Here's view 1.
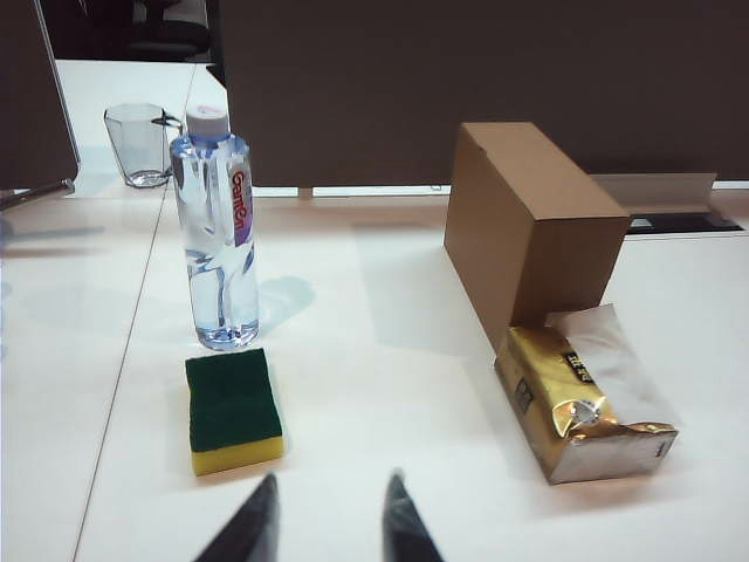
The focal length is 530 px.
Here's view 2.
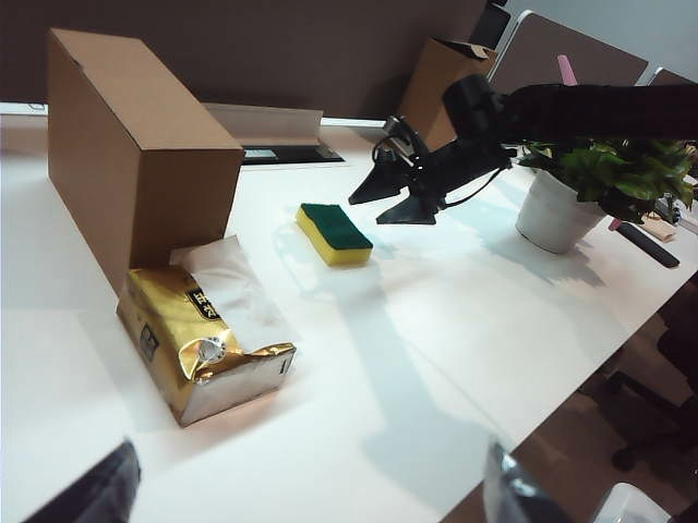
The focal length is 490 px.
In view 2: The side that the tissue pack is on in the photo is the left.
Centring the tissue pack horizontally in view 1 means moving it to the left.
